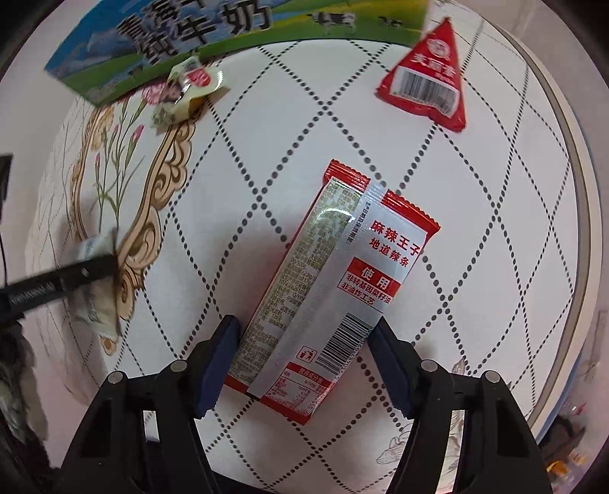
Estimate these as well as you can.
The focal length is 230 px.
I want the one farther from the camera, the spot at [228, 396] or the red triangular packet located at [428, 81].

the spot at [228, 396]

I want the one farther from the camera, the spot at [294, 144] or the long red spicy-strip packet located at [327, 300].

the spot at [294, 144]

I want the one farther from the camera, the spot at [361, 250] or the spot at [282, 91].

the spot at [282, 91]

